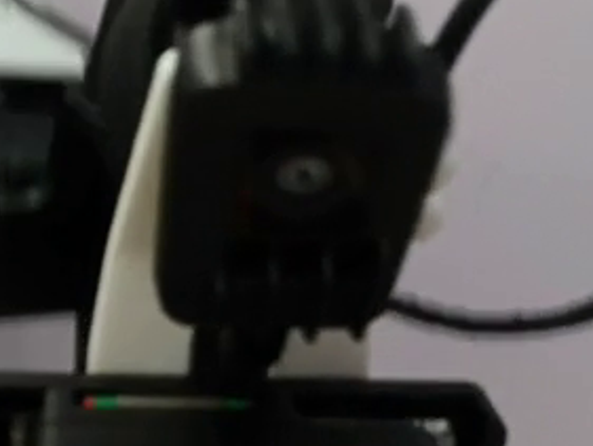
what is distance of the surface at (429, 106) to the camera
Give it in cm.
Roughly 13cm.
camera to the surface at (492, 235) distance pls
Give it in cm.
Roughly 76cm.
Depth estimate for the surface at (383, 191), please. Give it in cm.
Roughly 14cm.
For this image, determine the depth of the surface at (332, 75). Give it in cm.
Roughly 13cm.
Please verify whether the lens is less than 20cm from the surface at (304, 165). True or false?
True.
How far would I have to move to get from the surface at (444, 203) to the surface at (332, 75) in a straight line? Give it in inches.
Roughly 25in.
